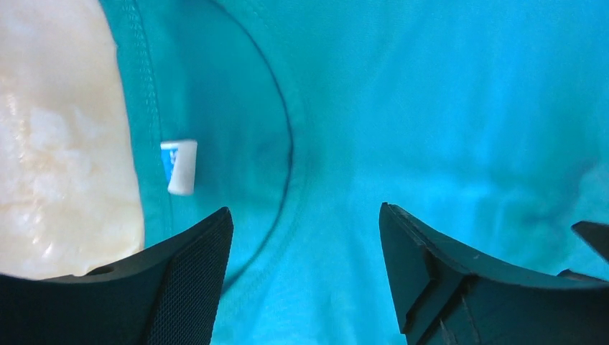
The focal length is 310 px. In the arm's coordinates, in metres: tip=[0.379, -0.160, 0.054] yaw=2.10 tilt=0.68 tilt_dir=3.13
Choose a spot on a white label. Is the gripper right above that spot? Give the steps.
White label: at (179, 165)
Spot straight below the gripper: (289, 192)
Error right in the picture ≈ -0.054 m
Error up in the picture ≈ 0.024 m
Picture right, in the arm's axes = (cos(yaw), sin(yaw)) = (cos(2.10), sin(2.10)) = (-0.505, 0.863)
Picture up, in the arm's axes = (-sin(yaw), cos(yaw)) = (-0.863, -0.505)
Move = error right × picture right + error up × picture up = -0.054 × (-0.505, 0.863) + 0.024 × (-0.863, -0.505) = (0.007, -0.059) m
Goal = tip + move = (0.379, -0.160) + (0.007, -0.059) = (0.386, -0.219) m
Length of the move = √(0.007² + (-0.059)²) = 0.059 m
Lined up (within 0.02 m)? 0.059 ≥ 0.02, so no
